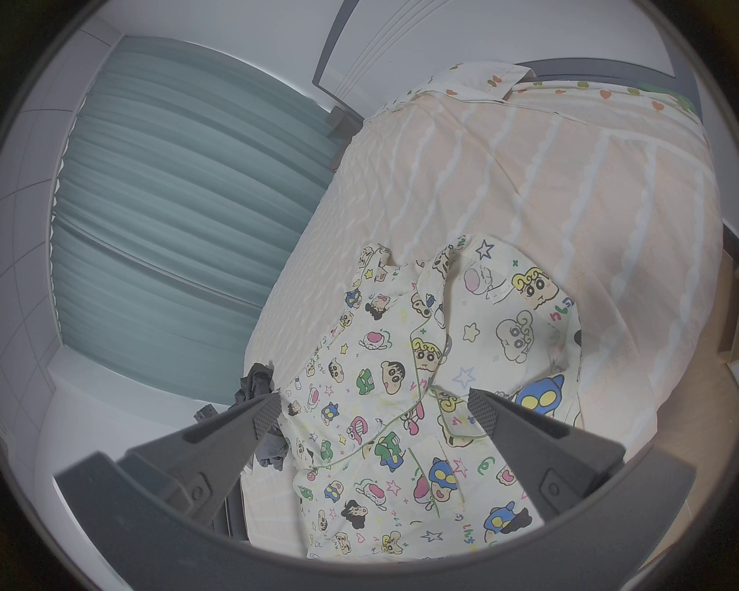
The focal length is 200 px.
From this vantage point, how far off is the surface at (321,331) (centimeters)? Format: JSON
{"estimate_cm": 52.1}
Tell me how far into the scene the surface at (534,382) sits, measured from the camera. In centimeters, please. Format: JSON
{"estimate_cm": 12.2}
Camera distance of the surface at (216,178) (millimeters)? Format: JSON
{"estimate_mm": 1089}
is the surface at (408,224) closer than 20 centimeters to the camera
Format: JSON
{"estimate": false}
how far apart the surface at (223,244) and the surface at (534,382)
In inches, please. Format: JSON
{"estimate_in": 71.5}
